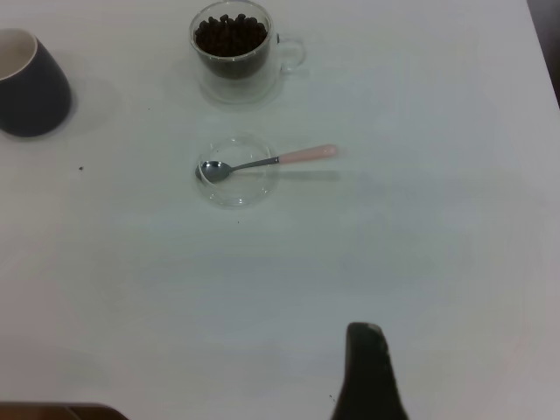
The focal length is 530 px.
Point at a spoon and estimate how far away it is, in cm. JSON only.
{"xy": [216, 171], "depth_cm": 55.4}
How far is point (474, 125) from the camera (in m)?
0.561
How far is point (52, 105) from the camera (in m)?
0.576
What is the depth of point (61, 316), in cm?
48.9
